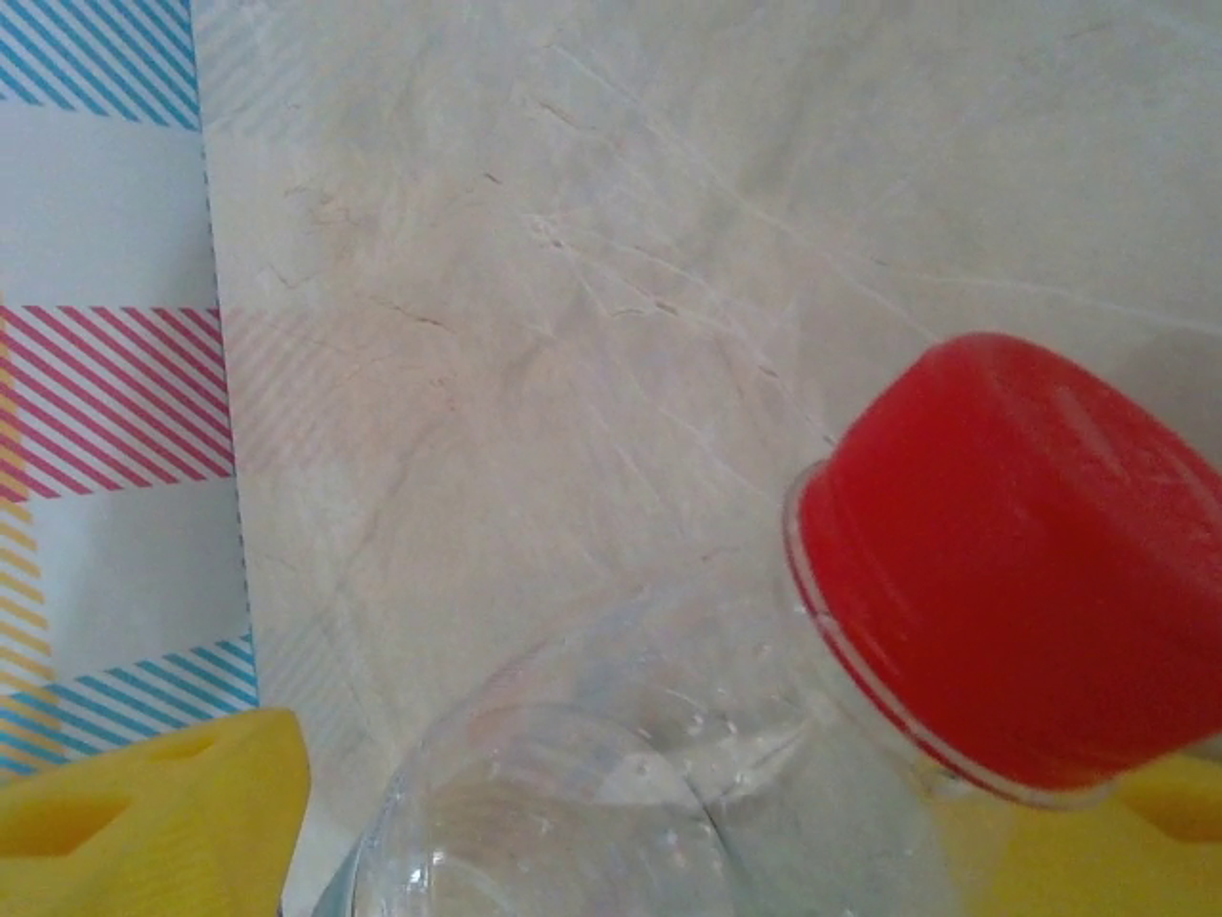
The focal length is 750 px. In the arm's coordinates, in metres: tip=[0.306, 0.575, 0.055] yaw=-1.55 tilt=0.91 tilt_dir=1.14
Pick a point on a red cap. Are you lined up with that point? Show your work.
Red cap: pixel (1012, 533)
Where the gripper would land if lowered vertically: (791, 668)
Offset right in the image ≈ 0.050 m
Offset up in the image ≈ 0.035 m
Image right, in the arm's axes = (cos(yaw), sin(yaw)) = (cos(-1.55), sin(-1.55)) = (0.021, -1.000)
Image up, in the arm's axes = (-sin(yaw), cos(yaw)) = (1.000, 0.021)
Move = offset right * image right + offset up * image up = 0.050 * (0.021, -1.000) + 0.035 * (1.000, 0.021) = (0.036, -0.049) m
New position = tip + move = (0.306, 0.575) + (0.036, -0.049) = (0.342, 0.526) m
Distance to move = sqrt(0.036^2 + (-0.049)^2) = 0.061 m
Lined up (within 0.02 m)? 0.061 >= 0.02, so no
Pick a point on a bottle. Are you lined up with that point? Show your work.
Bottle: pixel (1058, 516)
Where the gripper would land if lowered vertically: (791, 668)
Offset right in the image ≈ 0.052 m
Offset up in the image ≈ 0.036 m
Image right, in the arm's axes = (cos(yaw), sin(yaw)) = (cos(-1.55), sin(-1.55)) = (0.021, -1.000)
Image up, in the arm's axes = (-sin(yaw), cos(yaw)) = (1.000, 0.021)
Move = offset right * image right + offset up * image up = 0.052 * (0.021, -1.000) + 0.036 * (1.000, 0.021) = (0.037, -0.051) m
New position = tip + move = (0.306, 0.575) + (0.037, -0.051) = (0.343, 0.524) m
Distance to move = sqrt(0.037^2 + (-0.051)^2) = 0.063 m
Lined up (within 0.02 m)? 0.063 >= 0.02, so no
